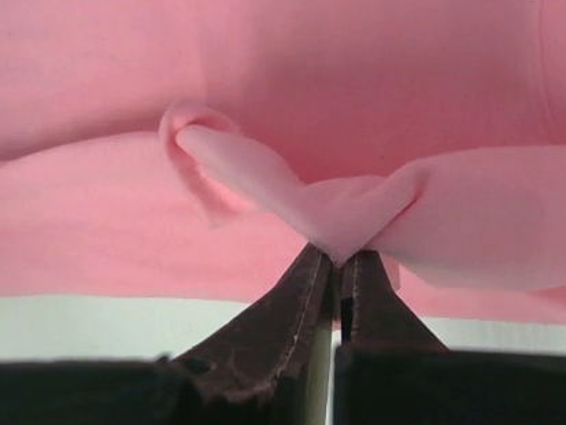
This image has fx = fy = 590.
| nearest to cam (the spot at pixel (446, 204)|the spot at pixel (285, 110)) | the spot at pixel (446, 204) |
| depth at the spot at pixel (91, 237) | 32.4 cm |
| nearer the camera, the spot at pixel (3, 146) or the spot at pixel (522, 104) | the spot at pixel (522, 104) |
